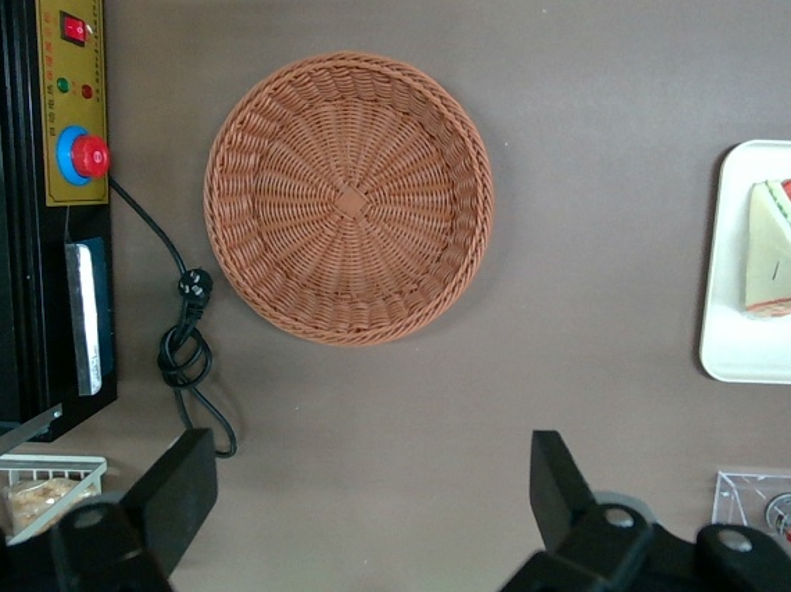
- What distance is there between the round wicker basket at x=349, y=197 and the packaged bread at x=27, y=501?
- approximately 50cm
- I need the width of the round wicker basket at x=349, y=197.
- approximately 29cm
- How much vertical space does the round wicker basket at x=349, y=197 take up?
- approximately 6cm
